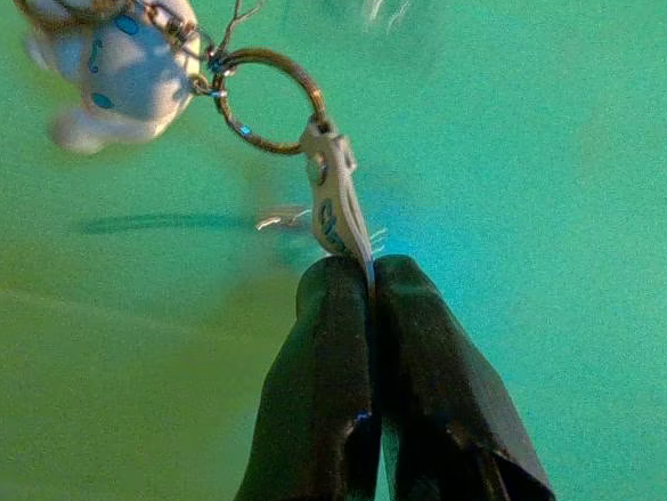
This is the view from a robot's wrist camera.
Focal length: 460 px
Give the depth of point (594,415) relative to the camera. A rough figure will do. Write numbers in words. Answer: twelve centimetres
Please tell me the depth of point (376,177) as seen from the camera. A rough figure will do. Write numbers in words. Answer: twelve centimetres
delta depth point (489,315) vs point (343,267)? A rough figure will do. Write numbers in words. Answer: three centimetres
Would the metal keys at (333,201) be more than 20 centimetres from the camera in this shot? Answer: no
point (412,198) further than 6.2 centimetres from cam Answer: yes
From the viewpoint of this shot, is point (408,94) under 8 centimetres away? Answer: no
